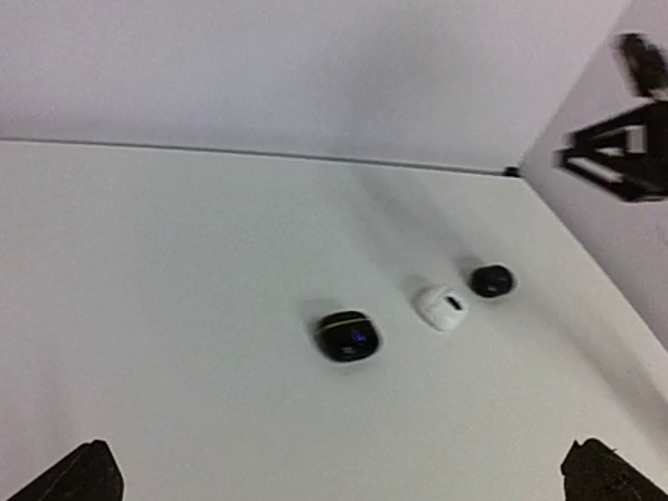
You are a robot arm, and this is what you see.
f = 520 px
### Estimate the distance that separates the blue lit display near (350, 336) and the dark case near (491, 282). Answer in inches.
9.0 in

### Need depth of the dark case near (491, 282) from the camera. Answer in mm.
586 mm

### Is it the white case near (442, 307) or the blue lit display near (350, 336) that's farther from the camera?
the white case

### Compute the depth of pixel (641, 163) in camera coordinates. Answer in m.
0.345 m

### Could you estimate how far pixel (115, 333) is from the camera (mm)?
359 mm

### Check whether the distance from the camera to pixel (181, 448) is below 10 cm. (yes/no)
no

